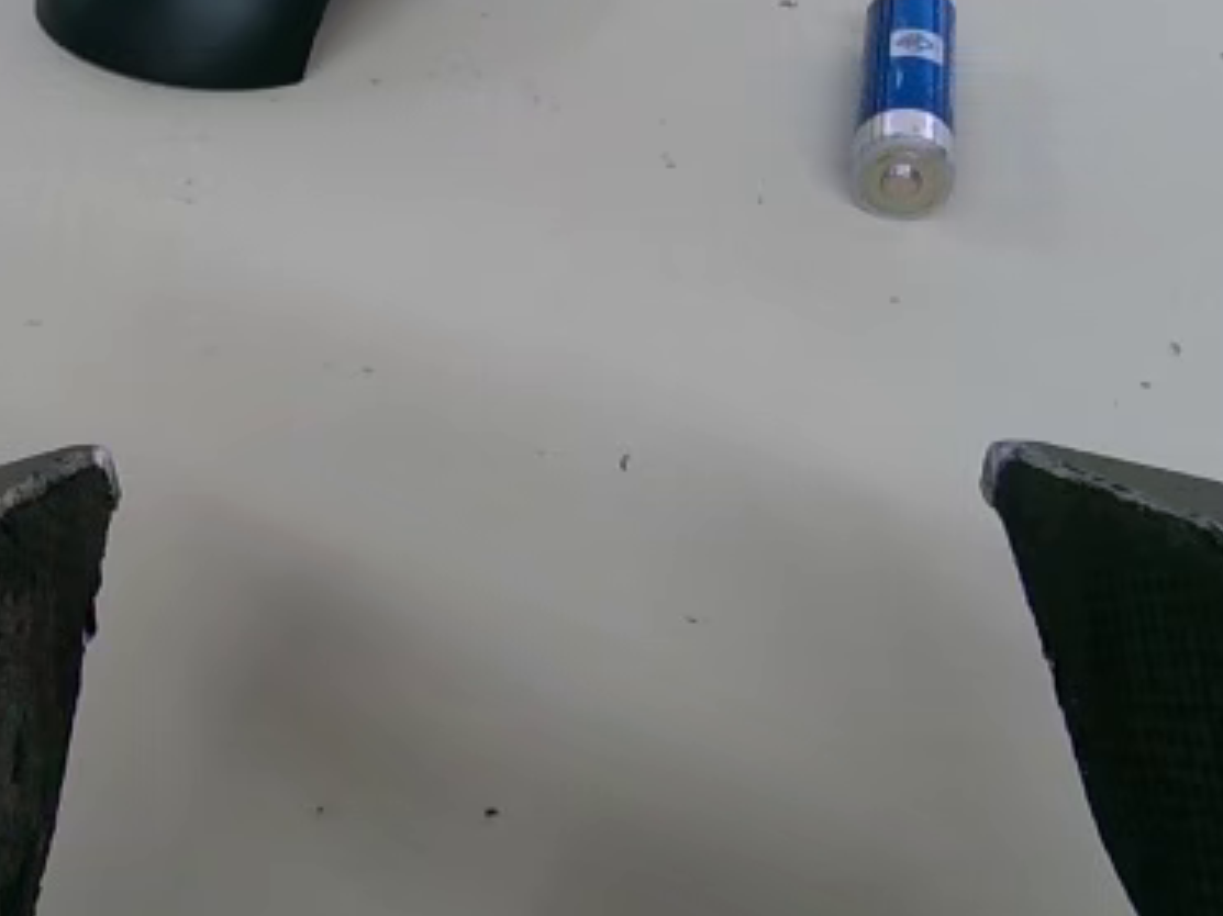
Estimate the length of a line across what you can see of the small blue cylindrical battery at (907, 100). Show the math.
True span ≈ 1.2 cm
Edges: (863, 99), (952, 101)
Span in the image = √((952 − 863)² + (101 − 99)²) = 89 px
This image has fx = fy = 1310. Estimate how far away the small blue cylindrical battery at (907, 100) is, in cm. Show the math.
Distance = focal length × true span / span in the image = 1310 × 1.2 / 89 = 17.7 cm
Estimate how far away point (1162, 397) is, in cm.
14.5
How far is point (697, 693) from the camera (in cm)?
11.8
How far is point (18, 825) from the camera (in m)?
0.078
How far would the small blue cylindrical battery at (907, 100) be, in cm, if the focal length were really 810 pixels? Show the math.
Distance = focal length × true span / span in the image = 810 × 1.2 / 89 = 10.9 cm
